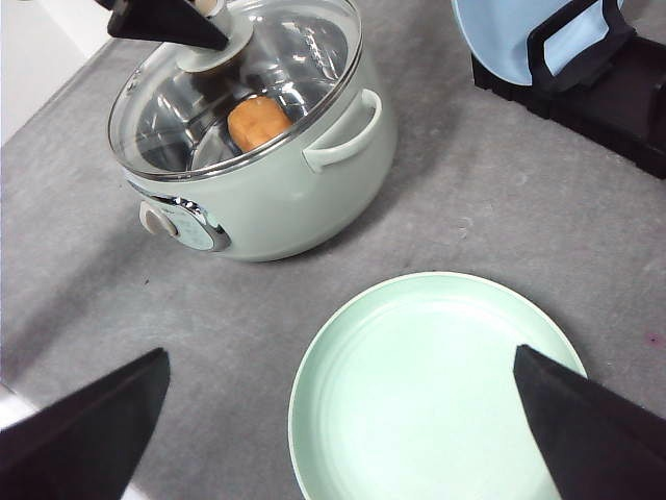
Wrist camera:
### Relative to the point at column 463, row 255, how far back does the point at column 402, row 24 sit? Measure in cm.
With the point at column 463, row 255 set to zero depth, the point at column 402, row 24 sits at 21.1 centimeters.

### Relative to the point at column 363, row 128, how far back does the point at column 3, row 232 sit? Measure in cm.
With the point at column 363, row 128 set to zero depth, the point at column 3, row 232 sits at 26.2 centimeters.

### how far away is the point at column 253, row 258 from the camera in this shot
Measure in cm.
Seen from the camera, the point at column 253, row 258 lies at a depth of 42.5 centimeters.

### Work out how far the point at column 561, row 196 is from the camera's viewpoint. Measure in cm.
The range from the camera to the point at column 561, row 196 is 39.4 centimeters.

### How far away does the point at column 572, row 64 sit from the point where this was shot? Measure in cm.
The point at column 572, row 64 has a depth from the camera of 44.1 centimeters.

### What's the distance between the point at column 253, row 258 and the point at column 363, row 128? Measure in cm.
A straight line from the point at column 253, row 258 to the point at column 363, row 128 would be 15.2 centimeters long.

